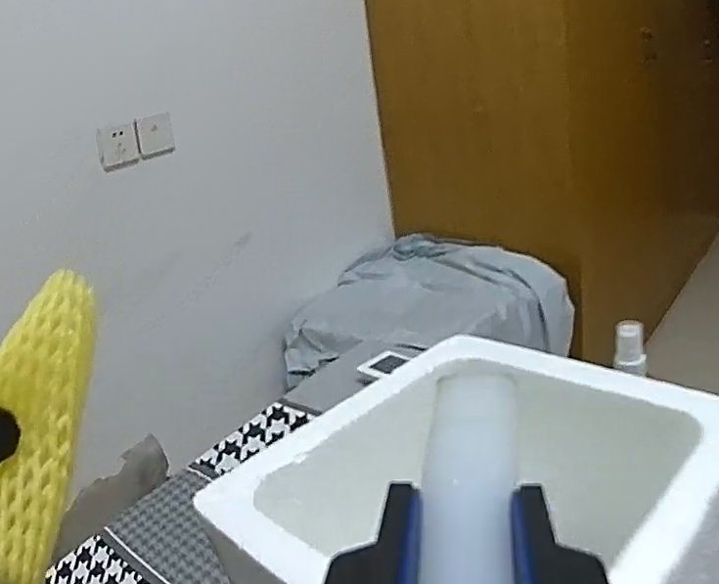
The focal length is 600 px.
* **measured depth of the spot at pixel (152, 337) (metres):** 1.26
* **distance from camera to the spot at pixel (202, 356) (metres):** 1.36
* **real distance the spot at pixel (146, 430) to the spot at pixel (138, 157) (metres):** 0.59
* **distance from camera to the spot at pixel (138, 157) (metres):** 1.18
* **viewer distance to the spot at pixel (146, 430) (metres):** 1.26
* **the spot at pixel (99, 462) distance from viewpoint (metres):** 1.18
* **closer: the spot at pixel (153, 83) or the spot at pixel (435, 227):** spot at pixel (153, 83)
